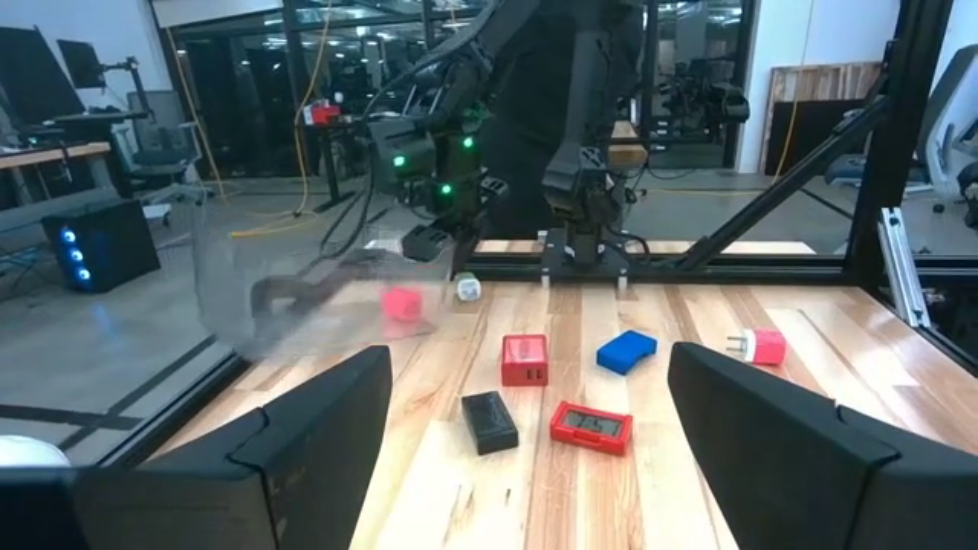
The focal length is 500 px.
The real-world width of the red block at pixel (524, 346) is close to 4.4 centimetres.
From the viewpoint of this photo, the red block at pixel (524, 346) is 51.1 centimetres away.
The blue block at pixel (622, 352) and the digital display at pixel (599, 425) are 12.2 centimetres apart.
